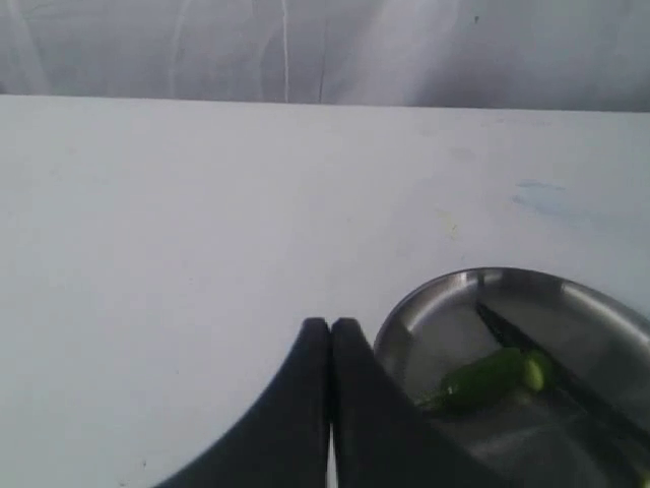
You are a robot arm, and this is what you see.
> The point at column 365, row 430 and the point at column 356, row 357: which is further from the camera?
the point at column 356, row 357
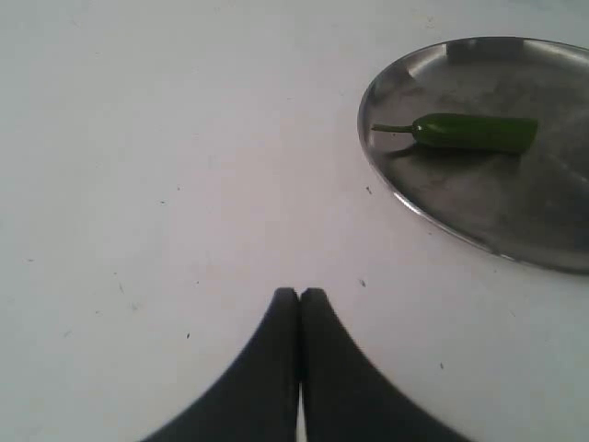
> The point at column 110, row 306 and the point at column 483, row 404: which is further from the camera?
the point at column 110, row 306
